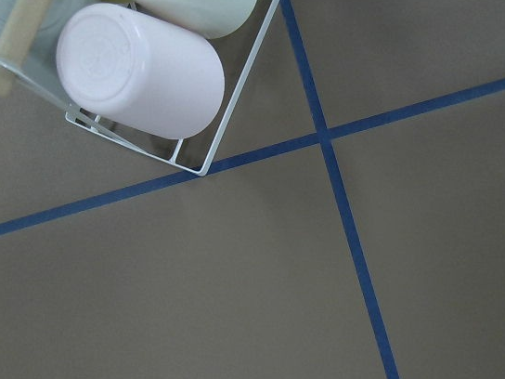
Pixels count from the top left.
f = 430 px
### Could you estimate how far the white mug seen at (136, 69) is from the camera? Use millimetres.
223 mm

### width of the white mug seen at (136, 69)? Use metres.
0.063 m

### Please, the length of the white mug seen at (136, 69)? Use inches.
3.9 in

